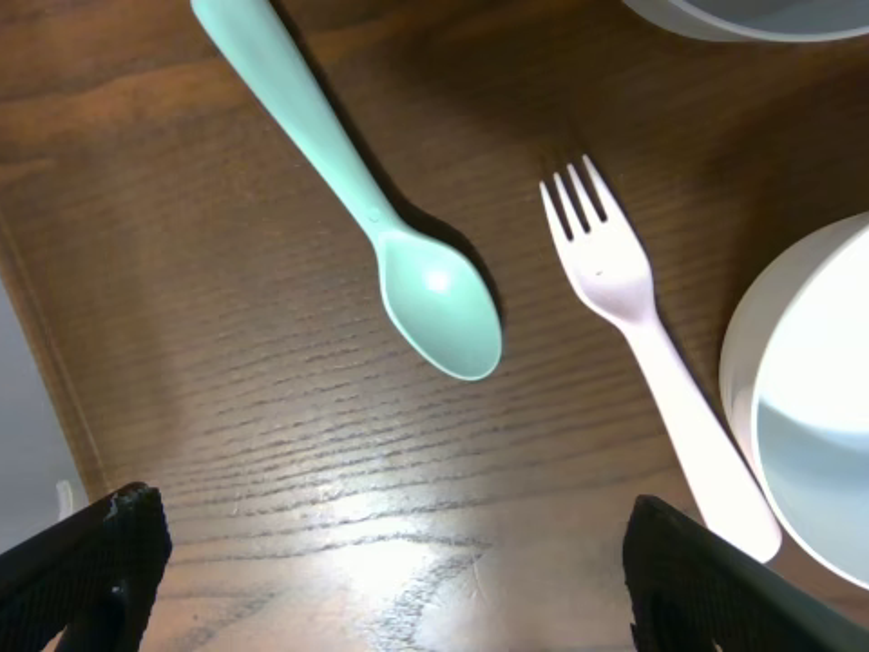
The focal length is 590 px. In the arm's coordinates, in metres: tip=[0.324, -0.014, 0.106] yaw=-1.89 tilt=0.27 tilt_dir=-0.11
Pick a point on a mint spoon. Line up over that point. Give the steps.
Mint spoon: at (435, 292)
Where the gripper would land: (407, 366)
Gap right in the image ~ 0.010 m
Gap up in the image ~ 0.028 m
Image right, in the arm's axes = (cos(yaw), sin(yaw)) = (cos(-1.89), sin(-1.89)) = (-0.314, -0.949)
Image up, in the arm's axes = (-sin(yaw), cos(yaw)) = (0.949, -0.314)
Move = gap right * image right + gap up * image up = 0.010 * (-0.314, -0.949) + 0.028 * (0.949, -0.314) = (0.023, -0.018) m
Goal = tip + move = (0.324, -0.014) + (0.023, -0.018) = (0.347, -0.032) m
Distance to move = sqrt(0.023**2 + (-0.018)**2) = 0.029 m
Lined up to begin with (within 0.02 m)? 0.029 >= 0.02, so no
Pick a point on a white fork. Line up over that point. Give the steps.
White fork: at (600, 250)
Where the gripper would land: (407, 366)
Gap right in the image ~ 0.064 m
Gap up in the image ~ 0.043 m
Image right, in the arm's axes = (cos(yaw), sin(yaw)) = (cos(-1.89), sin(-1.89)) = (-0.314, -0.949)
Image up, in the arm's axes = (-sin(yaw), cos(yaw)) = (0.949, -0.314)
Move = gap right * image right + gap up * image up = 0.064 * (-0.314, -0.949) + 0.043 * (0.949, -0.314) = (0.021, -0.074) m
Goal = tip + move = (0.324, -0.014) + (0.021, -0.074) = (0.345, -0.088) m
Distance to move = sqrt(0.021**2 + (-0.074)**2) = 0.077 m
Lined up to begin with (within 0.02 m)? 0.077 >= 0.02, so no
